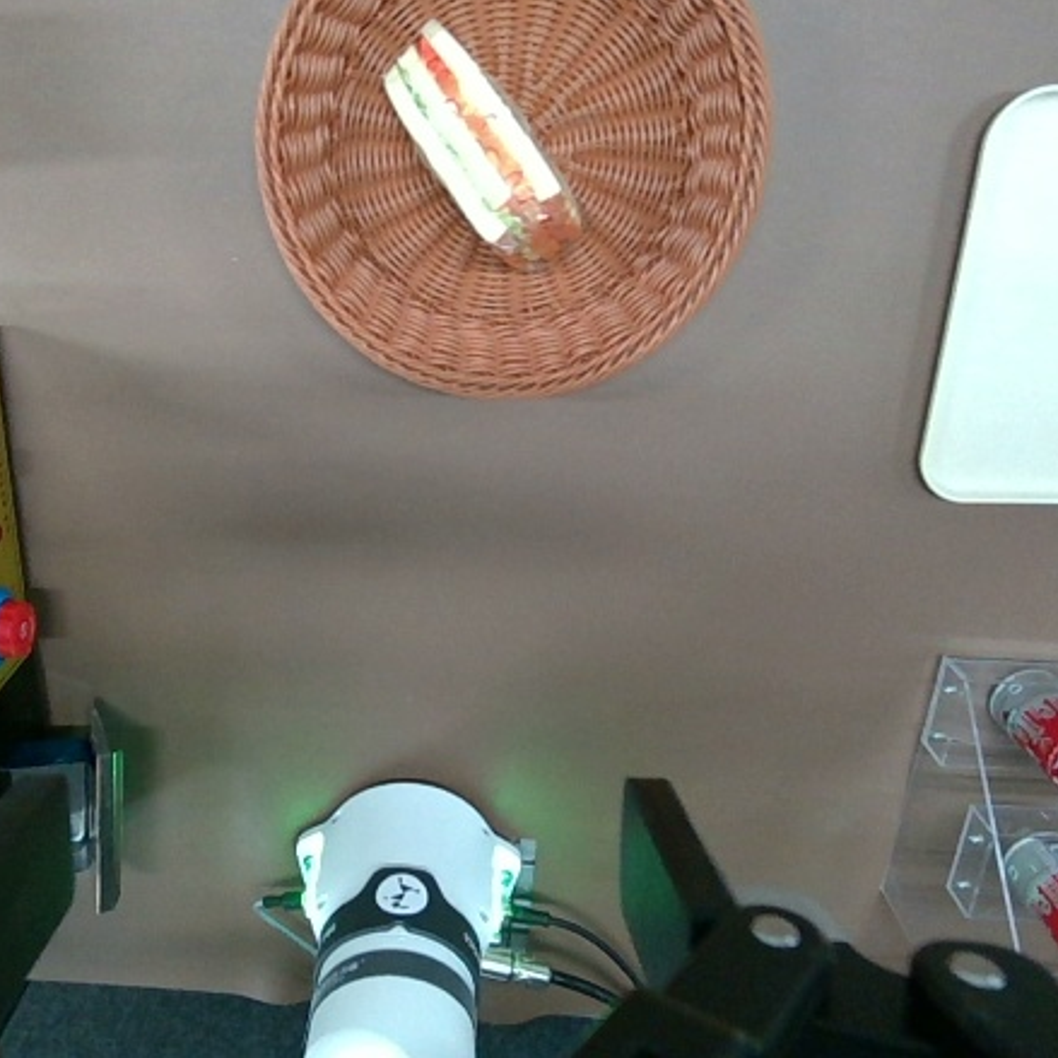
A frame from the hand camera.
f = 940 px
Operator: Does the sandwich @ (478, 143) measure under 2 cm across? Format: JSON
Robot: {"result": false}
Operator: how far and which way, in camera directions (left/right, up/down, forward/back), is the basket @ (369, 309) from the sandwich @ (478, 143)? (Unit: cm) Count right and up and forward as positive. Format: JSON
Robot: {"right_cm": -6.3, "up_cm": -7.0, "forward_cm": 9.5}
